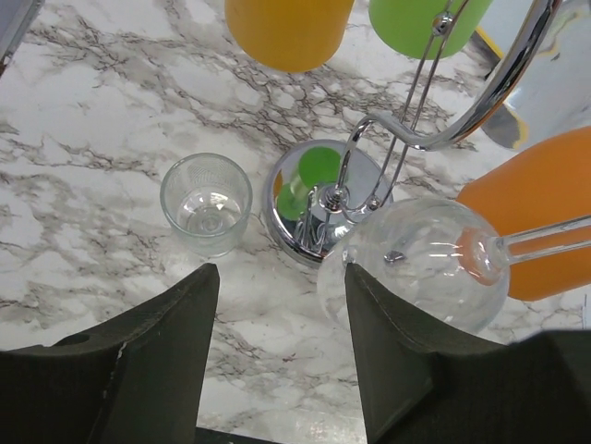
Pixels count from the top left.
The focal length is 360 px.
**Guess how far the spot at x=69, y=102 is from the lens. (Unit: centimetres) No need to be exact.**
38cm

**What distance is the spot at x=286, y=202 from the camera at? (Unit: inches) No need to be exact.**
15in

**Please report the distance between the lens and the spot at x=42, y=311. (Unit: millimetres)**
329mm

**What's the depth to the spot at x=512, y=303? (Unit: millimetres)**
422mm

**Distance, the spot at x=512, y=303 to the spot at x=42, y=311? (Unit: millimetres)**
496mm

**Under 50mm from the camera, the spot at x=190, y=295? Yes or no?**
no

